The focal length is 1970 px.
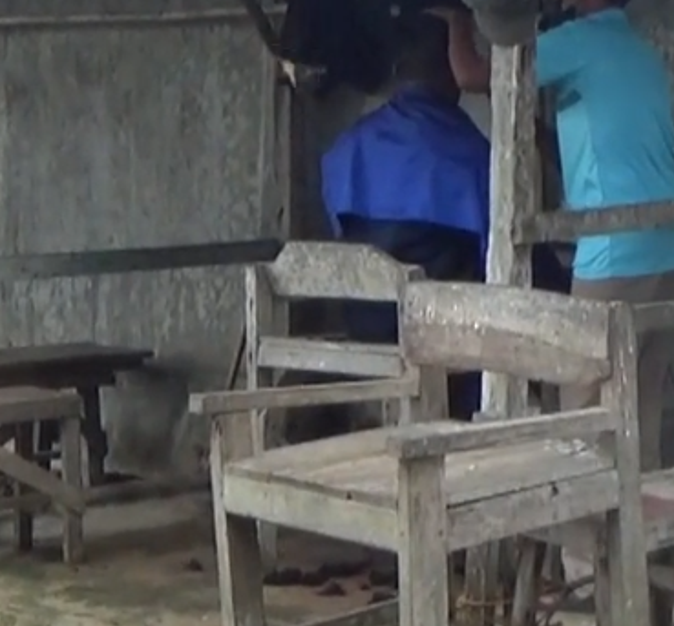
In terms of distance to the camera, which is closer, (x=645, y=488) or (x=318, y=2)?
(x=645, y=488)

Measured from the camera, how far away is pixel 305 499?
4815 millimetres

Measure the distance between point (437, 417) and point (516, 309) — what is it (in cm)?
62

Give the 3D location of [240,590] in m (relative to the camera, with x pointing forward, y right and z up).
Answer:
(5.11, -0.25, -0.71)

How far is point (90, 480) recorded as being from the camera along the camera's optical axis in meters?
9.01

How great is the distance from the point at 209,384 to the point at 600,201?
3224mm

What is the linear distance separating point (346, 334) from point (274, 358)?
1.36 m

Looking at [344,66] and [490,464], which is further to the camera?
[344,66]

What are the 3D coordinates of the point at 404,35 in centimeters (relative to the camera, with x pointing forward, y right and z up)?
(801, 28, 113)

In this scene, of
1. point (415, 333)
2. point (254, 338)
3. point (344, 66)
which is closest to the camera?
point (415, 333)

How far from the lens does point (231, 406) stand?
5.10m

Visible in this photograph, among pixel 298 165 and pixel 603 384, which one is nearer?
pixel 603 384

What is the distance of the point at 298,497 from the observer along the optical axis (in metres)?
4.83

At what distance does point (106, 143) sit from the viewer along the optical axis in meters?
9.65

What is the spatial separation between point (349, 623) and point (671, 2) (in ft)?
10.1

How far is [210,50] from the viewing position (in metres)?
9.13

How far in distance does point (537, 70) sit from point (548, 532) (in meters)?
1.63

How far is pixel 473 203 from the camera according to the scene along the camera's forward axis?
738 centimetres

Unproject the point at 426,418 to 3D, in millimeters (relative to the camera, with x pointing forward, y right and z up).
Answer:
(5612, 254, -300)

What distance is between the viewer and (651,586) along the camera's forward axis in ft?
18.9

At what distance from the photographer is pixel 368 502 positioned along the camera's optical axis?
4670 mm

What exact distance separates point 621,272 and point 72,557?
2388mm

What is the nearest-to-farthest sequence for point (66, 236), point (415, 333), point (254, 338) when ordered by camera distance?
point (415, 333) → point (254, 338) → point (66, 236)
